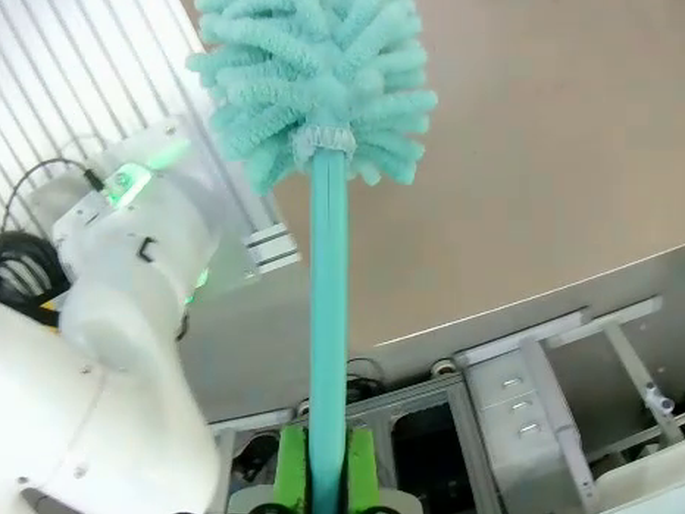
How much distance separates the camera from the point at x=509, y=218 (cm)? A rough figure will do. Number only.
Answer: 49
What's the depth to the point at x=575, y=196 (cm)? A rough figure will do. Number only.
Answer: 48
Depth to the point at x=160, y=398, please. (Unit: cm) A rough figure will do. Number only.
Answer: 36
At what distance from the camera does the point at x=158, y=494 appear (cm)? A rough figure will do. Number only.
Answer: 33
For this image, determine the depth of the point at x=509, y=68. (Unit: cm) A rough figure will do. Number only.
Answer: 42
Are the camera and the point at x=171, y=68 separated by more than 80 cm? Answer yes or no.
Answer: No.
